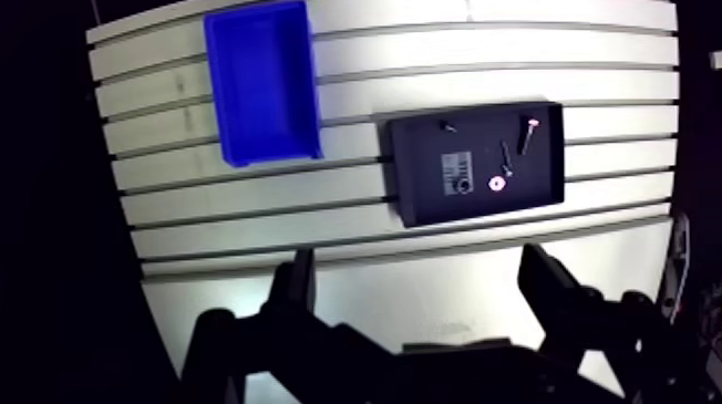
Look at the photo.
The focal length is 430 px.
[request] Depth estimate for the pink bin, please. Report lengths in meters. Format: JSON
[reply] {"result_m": null}
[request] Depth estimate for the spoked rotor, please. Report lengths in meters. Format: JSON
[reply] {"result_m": null}
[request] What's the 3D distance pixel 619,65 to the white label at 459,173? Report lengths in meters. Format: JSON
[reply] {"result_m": 0.276}
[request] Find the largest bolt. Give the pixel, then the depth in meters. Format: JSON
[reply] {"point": [532, 127], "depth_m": 0.474}
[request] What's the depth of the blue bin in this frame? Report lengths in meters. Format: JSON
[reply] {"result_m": 0.458}
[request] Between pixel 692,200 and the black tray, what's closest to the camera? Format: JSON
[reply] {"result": "black tray"}
